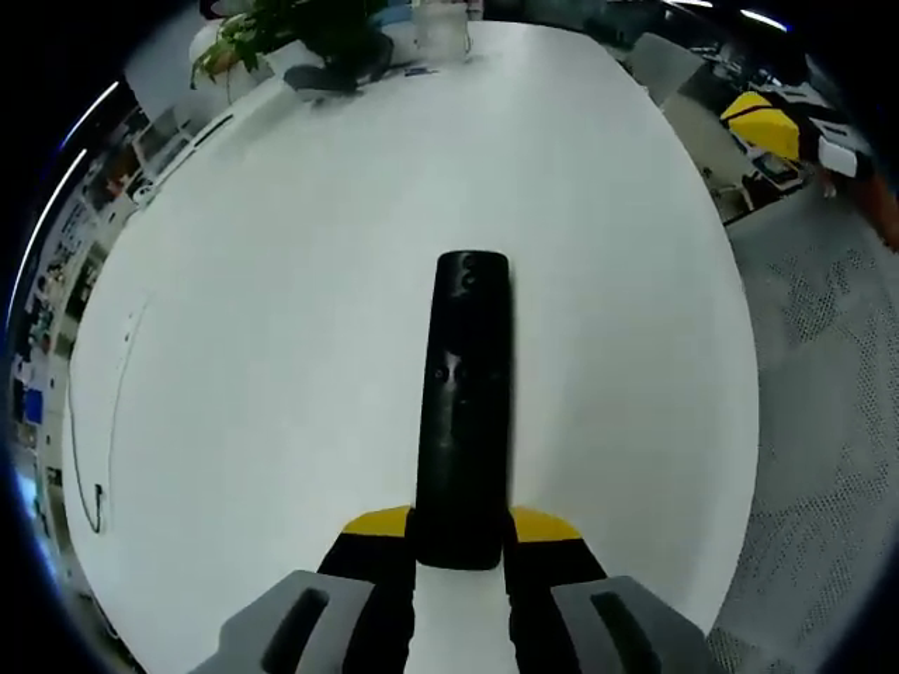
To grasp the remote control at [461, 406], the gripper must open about 0.037 m.
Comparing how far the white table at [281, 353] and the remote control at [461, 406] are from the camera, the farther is the white table.
